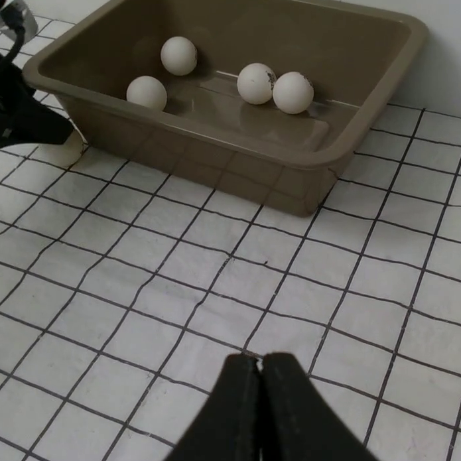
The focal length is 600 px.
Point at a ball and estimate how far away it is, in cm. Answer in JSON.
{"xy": [257, 78], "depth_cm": 60.7}
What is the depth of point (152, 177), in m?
0.569
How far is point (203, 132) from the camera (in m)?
0.464
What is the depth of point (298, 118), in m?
0.613
